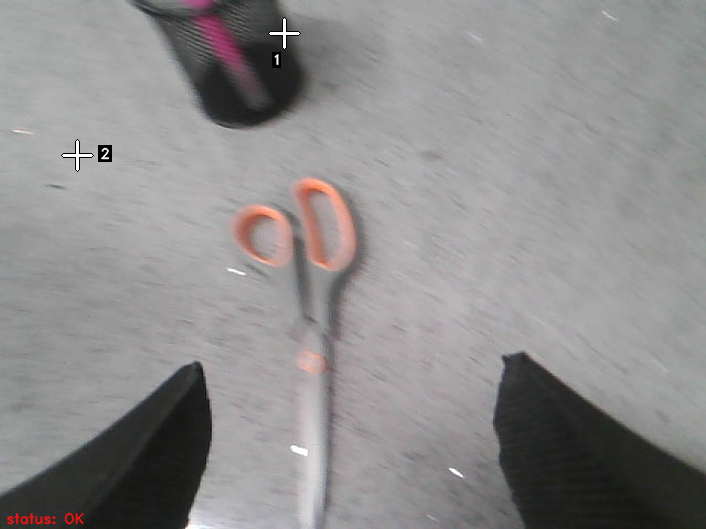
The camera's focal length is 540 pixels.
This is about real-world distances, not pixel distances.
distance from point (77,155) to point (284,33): 175 mm.
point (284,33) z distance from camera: 357 mm.
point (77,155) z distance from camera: 395 mm.
